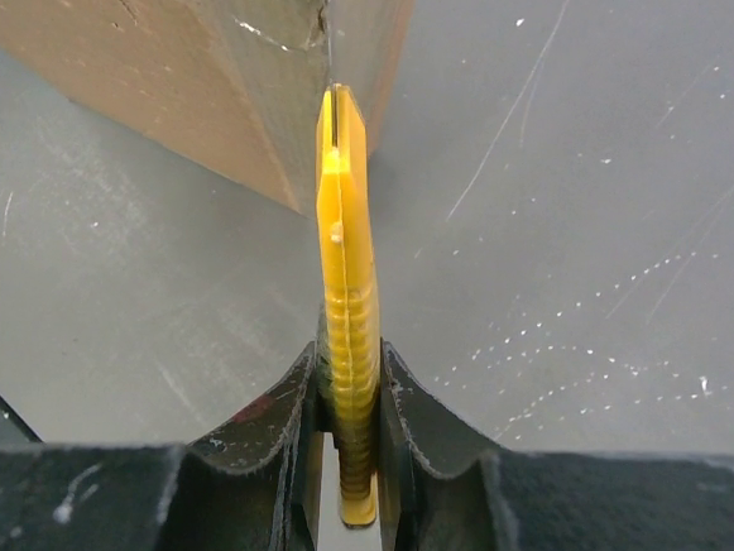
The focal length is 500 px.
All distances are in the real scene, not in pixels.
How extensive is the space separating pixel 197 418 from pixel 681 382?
30.7cm

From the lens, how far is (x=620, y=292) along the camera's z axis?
0.325 meters

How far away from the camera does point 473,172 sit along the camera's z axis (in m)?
0.325

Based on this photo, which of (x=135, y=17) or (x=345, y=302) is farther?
(x=135, y=17)

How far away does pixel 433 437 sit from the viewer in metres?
0.086

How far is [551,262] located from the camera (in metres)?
0.322

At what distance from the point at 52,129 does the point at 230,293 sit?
0.148 m

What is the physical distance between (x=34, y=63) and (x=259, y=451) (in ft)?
0.867

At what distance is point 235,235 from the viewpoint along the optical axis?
0.302 m

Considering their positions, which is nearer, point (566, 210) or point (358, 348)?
point (358, 348)

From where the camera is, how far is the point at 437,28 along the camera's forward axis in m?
0.338

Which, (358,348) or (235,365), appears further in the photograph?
(235,365)

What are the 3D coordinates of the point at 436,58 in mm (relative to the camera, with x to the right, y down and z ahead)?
(47, -146, 334)

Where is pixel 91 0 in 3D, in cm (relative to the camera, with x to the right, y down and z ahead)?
(-8.3, -8.3, 14.9)

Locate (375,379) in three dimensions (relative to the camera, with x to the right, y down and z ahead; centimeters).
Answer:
(0.2, 2.5, 11.8)

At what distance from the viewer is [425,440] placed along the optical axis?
0.085m

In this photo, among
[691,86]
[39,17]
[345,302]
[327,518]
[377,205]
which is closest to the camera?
[345,302]

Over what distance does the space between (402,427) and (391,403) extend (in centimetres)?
1.3

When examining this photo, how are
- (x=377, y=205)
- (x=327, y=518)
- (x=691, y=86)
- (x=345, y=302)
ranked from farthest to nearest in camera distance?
(x=691, y=86) → (x=377, y=205) → (x=327, y=518) → (x=345, y=302)

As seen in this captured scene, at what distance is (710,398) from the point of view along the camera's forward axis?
0.321 m

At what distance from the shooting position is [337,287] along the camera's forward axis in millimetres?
108

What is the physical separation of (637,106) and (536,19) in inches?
3.68

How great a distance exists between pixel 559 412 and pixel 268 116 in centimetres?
24.9
